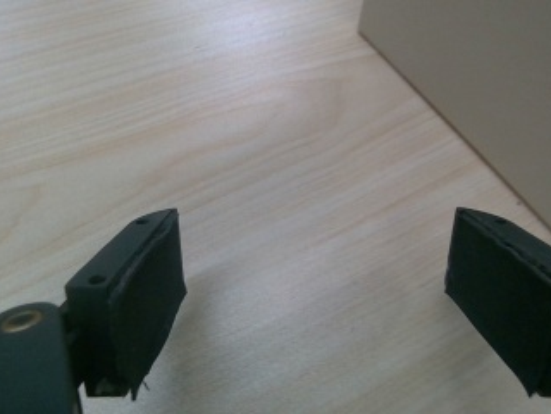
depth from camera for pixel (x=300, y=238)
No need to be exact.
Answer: 12 cm
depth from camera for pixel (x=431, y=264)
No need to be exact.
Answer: 12 cm
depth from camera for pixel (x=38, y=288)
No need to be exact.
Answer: 11 cm
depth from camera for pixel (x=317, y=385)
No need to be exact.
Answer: 10 cm
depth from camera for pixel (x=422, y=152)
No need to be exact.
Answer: 14 cm
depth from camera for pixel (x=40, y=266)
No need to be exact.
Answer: 12 cm
